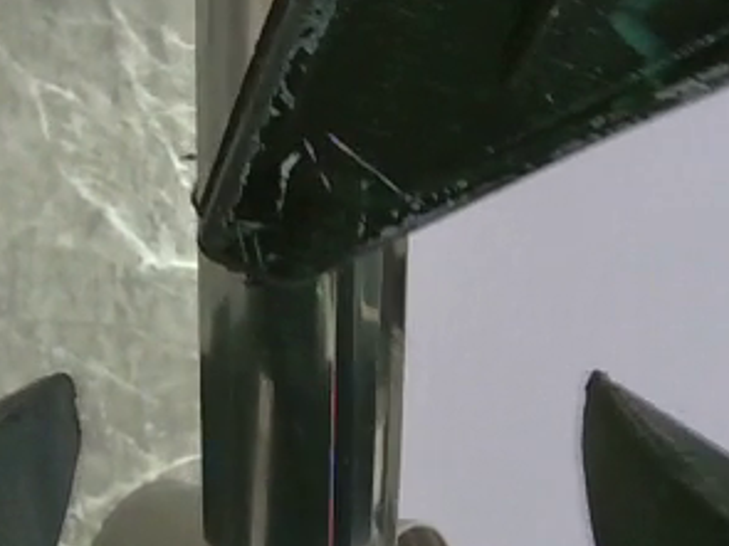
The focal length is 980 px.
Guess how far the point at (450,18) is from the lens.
Roughly 9.8 cm

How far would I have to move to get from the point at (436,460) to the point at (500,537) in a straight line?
Roughly 7.2 cm

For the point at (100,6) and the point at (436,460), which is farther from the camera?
The point at (436,460)

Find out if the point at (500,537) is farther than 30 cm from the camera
Yes

